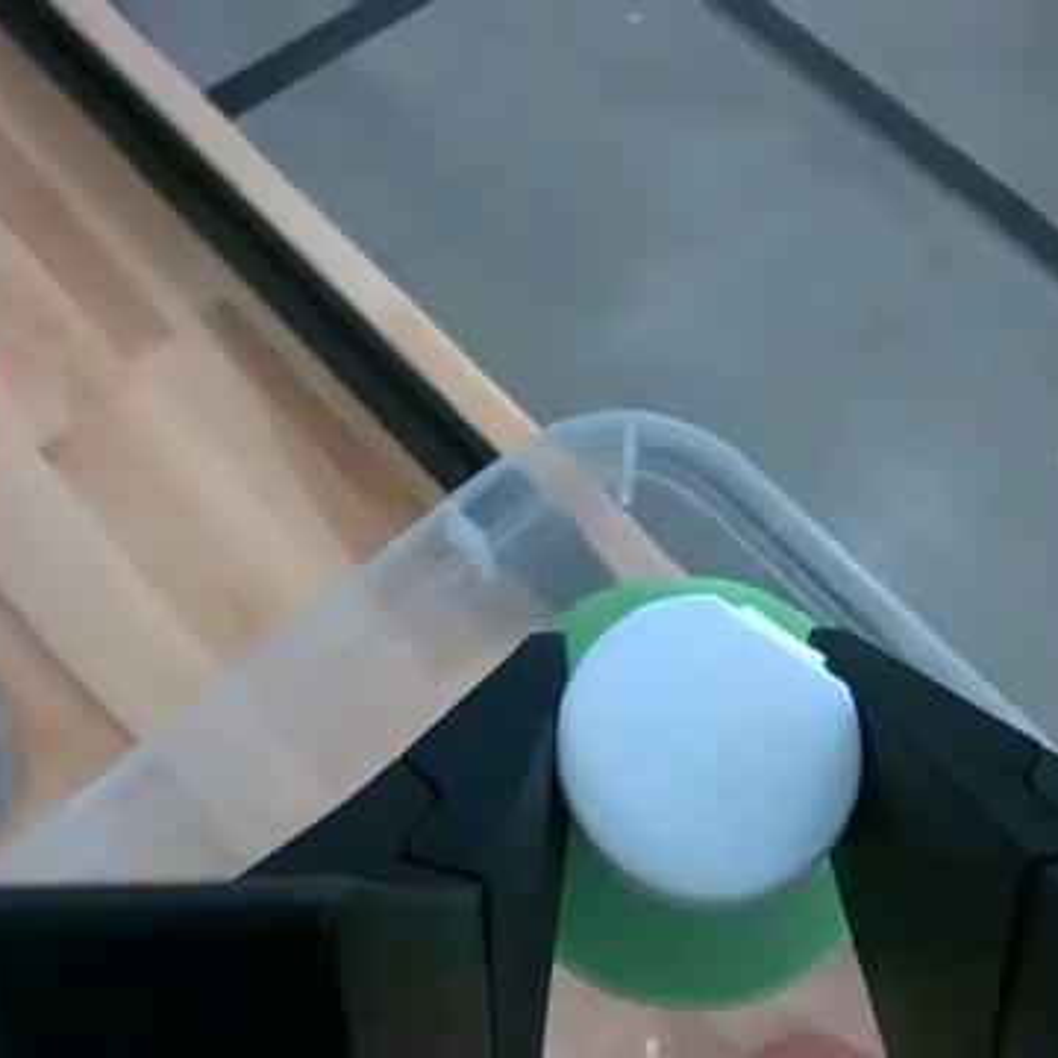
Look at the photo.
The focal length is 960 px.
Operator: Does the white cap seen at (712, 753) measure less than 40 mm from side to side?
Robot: Yes.
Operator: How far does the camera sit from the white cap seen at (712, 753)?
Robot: Approximately 81 mm.
